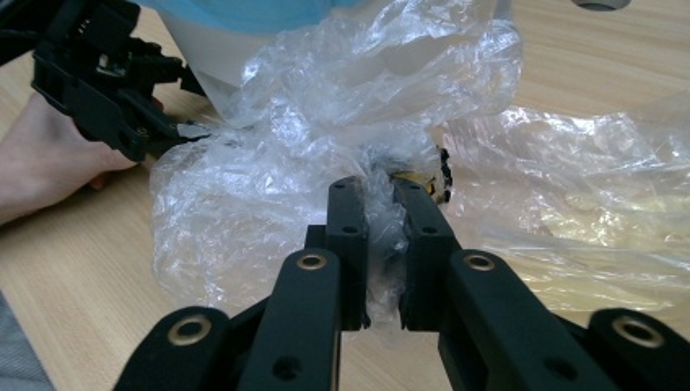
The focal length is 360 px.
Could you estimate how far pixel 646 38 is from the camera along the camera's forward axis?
29.5 cm

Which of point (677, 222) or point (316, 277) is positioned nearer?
point (316, 277)

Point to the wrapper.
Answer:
(285, 163)

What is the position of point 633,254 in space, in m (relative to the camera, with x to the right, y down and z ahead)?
(0.153, 0.032, 0.185)

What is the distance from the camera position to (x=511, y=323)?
56 millimetres

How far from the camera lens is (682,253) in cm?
18.7

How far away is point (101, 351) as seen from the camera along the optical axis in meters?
0.203

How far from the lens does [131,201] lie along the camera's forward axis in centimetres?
27.0

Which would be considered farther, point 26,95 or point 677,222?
point 26,95

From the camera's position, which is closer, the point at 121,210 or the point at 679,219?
the point at 679,219

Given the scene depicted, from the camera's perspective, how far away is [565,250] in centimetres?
19.1

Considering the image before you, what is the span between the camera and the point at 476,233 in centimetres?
20.2

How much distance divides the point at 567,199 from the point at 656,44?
7.68 inches

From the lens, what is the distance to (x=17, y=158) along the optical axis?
244mm

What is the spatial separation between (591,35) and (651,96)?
86 millimetres

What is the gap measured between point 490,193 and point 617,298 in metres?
0.082

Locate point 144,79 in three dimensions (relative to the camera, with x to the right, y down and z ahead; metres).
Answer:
(-0.146, -0.085, 0.256)

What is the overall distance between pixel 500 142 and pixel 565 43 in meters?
0.158
